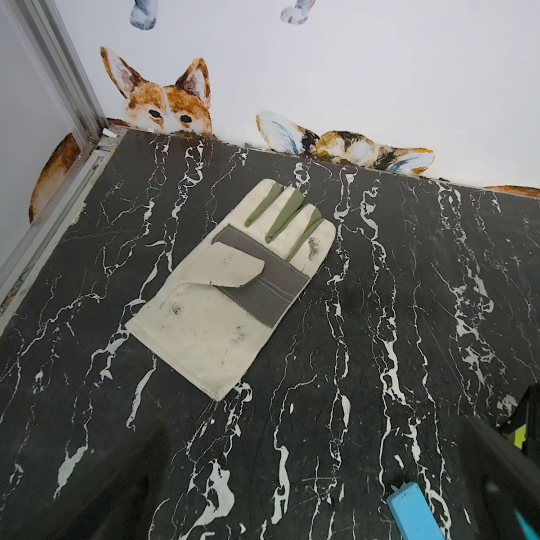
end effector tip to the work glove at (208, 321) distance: 25.0 cm.
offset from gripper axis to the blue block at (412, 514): 8.1 cm to the right and 19.8 cm down.
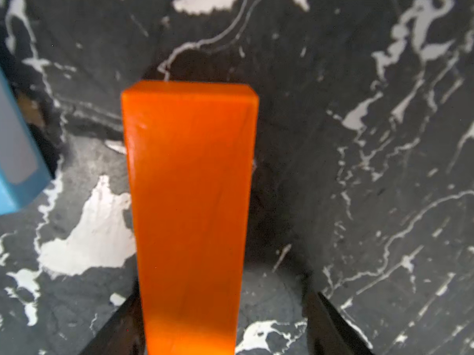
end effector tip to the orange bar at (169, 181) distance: 5.9 cm.
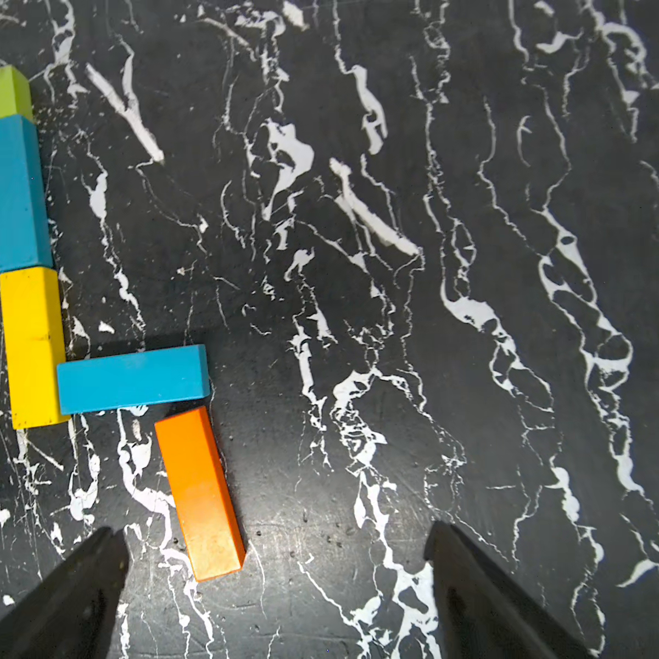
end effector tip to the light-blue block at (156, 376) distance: 14.5 cm.
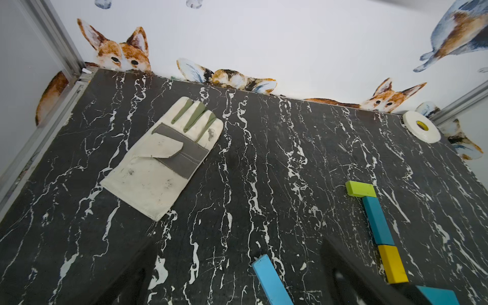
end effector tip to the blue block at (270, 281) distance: 22.5 cm.
